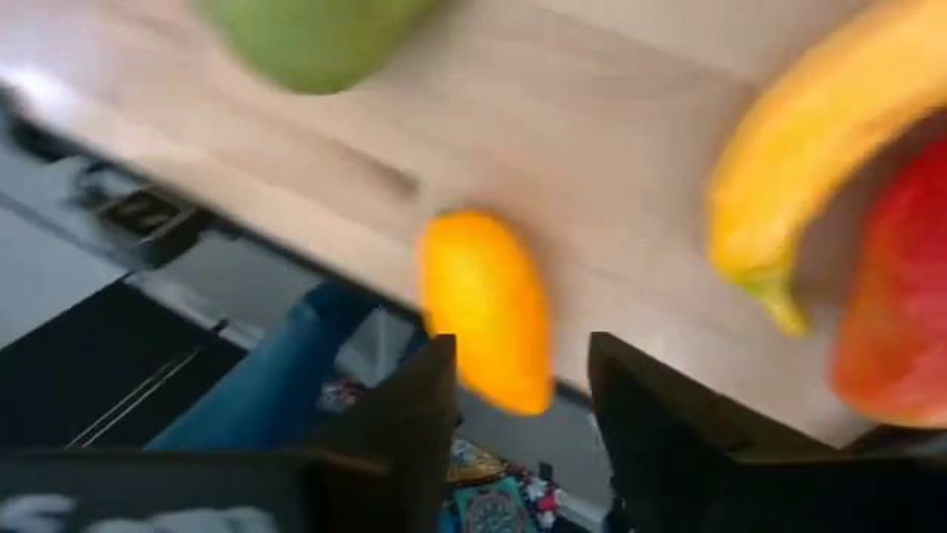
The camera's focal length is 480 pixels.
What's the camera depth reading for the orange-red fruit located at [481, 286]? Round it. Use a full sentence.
The depth of the orange-red fruit located at [481, 286] is 8 in.
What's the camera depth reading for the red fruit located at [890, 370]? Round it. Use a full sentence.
The depth of the red fruit located at [890, 370] is 6 in.
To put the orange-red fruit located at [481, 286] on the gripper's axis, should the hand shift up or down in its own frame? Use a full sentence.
In the gripper's frame, the vertical direction toward the orange-red fruit located at [481, 286] is down.
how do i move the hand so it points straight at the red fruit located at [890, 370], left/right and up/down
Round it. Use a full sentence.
To point right at the red fruit located at [890, 370], I need to shift 5 in to the right and 1 in down.
